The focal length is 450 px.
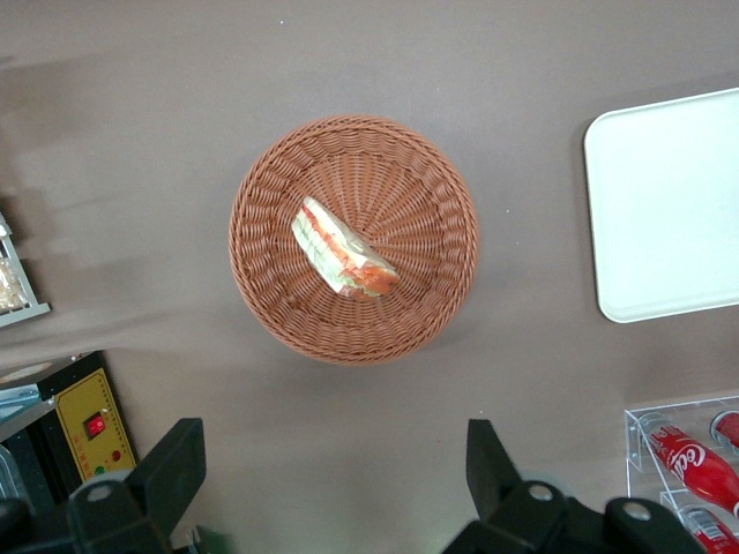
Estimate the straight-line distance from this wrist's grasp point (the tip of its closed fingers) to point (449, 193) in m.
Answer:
0.407

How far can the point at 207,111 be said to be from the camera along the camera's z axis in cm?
55.7

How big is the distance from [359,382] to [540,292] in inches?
10.68

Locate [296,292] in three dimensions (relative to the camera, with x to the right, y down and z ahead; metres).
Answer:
(-0.099, 0.012, 0.583)

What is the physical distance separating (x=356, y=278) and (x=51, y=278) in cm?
43.8

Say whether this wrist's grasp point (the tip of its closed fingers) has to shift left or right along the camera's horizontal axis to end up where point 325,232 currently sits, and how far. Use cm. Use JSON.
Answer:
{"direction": "left", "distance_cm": 4.1}

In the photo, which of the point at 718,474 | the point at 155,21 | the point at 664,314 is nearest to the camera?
the point at 718,474

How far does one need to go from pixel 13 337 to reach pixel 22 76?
343 mm

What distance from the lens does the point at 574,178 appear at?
56.1cm

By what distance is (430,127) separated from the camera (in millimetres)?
554

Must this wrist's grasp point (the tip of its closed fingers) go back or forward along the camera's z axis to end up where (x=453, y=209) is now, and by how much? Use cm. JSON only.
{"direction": "forward", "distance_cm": 36.9}

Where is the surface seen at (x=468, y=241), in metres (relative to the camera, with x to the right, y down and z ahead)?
(0.111, -0.048, 0.522)

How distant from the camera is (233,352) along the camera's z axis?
0.614 m

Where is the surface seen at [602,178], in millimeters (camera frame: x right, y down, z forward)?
(287, -131, 558)

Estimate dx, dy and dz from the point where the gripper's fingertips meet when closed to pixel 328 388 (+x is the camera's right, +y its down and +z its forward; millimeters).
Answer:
(-49, 93, 456)

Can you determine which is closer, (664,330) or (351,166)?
(351,166)

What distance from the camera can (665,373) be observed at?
1.982 ft

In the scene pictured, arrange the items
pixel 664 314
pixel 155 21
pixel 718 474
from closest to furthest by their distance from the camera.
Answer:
pixel 718 474 → pixel 155 21 → pixel 664 314

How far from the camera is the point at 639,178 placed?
1.827 feet

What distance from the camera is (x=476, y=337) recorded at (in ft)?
1.972

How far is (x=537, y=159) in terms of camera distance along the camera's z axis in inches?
21.95

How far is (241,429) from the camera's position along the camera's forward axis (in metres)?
0.634

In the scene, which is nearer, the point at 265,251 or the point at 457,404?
the point at 265,251

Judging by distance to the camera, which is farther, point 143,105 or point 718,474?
point 143,105

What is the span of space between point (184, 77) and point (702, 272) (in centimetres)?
70.4

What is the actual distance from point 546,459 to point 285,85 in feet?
2.009

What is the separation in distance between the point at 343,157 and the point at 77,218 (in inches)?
14.17
